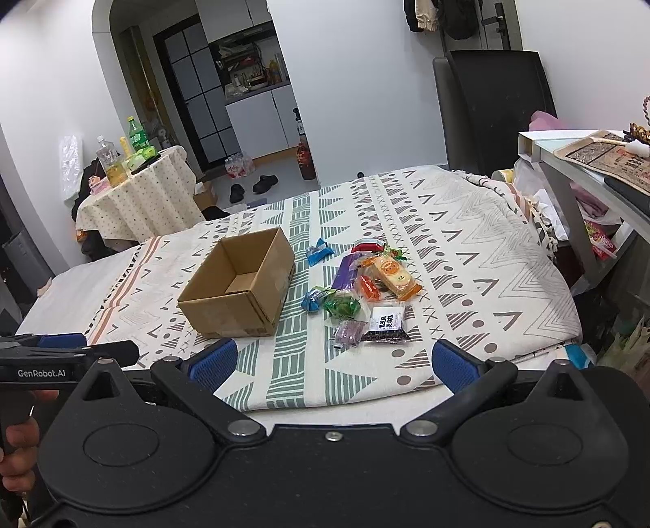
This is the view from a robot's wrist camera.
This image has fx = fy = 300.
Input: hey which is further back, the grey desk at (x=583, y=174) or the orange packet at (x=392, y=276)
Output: the orange packet
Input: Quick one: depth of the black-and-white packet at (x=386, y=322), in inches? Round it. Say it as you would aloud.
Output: seventeen inches
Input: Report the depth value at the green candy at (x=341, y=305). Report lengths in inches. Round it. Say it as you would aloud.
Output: eighteen inches
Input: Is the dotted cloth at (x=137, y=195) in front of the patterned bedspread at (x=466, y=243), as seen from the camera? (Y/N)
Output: N
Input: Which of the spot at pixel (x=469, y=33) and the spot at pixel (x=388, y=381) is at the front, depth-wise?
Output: the spot at pixel (x=388, y=381)
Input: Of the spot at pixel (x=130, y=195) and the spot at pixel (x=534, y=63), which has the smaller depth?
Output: the spot at pixel (x=534, y=63)
